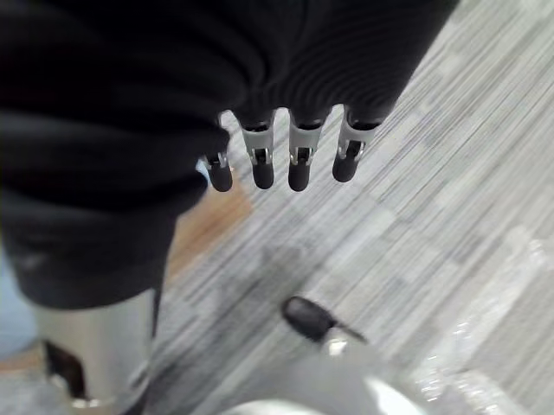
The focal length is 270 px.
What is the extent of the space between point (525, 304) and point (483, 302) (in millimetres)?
68

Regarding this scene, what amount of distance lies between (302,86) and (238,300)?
0.54 m

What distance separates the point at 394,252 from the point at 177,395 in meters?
0.52

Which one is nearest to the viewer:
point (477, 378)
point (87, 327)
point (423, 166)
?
point (87, 327)

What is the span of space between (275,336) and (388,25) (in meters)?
0.56

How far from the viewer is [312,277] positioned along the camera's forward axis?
573 millimetres

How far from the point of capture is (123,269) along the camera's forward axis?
0.205 ft

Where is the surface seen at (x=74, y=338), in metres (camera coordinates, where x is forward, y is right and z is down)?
(0.070, -0.048, 0.030)

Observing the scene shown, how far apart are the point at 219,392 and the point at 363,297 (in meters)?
0.34

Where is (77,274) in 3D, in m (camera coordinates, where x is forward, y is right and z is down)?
(0.057, -0.039, 0.011)

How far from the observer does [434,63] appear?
2.044 ft

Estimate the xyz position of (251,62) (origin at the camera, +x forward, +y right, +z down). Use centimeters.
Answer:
(6.2, -0.3, -3.6)

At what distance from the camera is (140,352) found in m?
0.10

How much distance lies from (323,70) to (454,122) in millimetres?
665

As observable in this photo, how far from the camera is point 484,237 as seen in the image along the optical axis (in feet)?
1.74

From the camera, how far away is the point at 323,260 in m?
0.58

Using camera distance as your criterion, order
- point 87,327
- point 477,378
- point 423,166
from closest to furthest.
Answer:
point 87,327 → point 477,378 → point 423,166

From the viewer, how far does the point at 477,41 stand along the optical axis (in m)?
0.61

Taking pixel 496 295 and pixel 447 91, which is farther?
pixel 447 91

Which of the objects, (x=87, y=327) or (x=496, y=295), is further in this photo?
(x=496, y=295)

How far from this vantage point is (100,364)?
0.09 metres

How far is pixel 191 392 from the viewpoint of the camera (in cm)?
54.6
